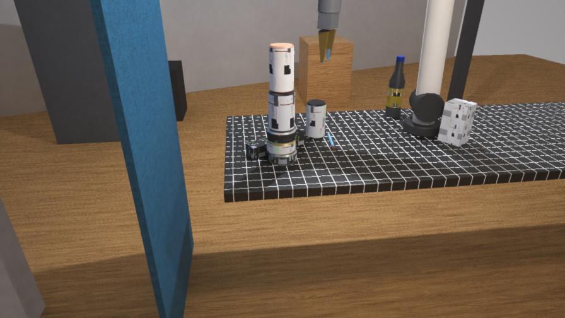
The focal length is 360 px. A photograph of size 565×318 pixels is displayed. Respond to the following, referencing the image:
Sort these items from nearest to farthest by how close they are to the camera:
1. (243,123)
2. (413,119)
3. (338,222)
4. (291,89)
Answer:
(291,89)
(413,119)
(243,123)
(338,222)

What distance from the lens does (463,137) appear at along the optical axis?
1.173 m

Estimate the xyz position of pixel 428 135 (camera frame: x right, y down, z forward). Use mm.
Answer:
(502, -81, 1240)

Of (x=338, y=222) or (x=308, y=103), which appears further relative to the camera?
(x=338, y=222)

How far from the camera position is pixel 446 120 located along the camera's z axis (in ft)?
3.871

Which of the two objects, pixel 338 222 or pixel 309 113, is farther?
pixel 338 222

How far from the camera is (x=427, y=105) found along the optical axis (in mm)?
1207

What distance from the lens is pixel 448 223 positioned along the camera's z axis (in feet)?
6.093

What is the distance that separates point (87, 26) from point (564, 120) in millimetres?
2706

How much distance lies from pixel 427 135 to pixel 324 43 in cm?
47.1

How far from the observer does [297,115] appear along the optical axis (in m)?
1.451

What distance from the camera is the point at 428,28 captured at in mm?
1132

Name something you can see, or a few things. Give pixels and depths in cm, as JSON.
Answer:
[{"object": "box", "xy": [456, 122], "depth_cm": 115.4}, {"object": "can", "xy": [315, 118], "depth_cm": 119.8}, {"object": "bottle", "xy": [396, 89], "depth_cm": 137.4}]

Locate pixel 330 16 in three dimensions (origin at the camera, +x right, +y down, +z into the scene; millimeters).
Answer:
(153, -451, 1145)

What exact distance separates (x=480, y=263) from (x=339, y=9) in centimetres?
124.8

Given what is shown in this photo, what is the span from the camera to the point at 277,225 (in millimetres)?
1841

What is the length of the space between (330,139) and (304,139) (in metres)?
0.090

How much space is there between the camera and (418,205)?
2.002 metres
